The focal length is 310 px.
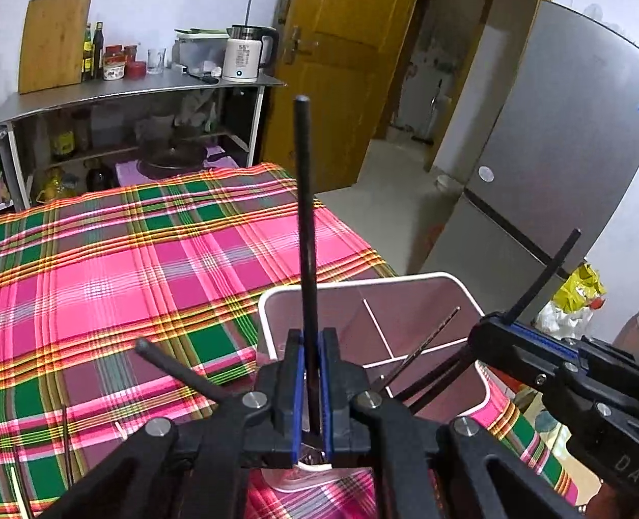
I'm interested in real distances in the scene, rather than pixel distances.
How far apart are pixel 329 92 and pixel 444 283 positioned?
1.529 metres

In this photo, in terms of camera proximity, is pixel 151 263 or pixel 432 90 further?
pixel 432 90

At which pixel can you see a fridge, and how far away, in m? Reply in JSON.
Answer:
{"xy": [568, 153], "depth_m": 0.666}

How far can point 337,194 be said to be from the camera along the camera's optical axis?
2.024 metres

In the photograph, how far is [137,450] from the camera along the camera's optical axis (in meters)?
0.054

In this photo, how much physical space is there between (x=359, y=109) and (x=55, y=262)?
1.768 meters

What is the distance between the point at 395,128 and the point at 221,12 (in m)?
2.577

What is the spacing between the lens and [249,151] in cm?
133.8

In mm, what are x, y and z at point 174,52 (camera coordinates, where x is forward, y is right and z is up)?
(1108, -666, 965)

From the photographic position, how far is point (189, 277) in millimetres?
332

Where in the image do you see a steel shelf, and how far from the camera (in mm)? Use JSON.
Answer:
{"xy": [135, 92], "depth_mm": 811}

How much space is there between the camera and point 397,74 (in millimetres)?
2748

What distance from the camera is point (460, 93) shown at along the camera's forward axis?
2.317 meters

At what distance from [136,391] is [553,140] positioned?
1.086m

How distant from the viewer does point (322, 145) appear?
170.8cm

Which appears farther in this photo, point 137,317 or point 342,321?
point 137,317

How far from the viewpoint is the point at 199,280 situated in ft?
1.090

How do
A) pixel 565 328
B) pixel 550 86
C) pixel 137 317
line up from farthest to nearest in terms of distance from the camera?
pixel 565 328, pixel 550 86, pixel 137 317

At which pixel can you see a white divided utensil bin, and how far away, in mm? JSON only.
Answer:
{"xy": [462, 297], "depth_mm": 212}

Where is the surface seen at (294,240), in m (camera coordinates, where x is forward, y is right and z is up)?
(0.424, -0.034, 0.026)
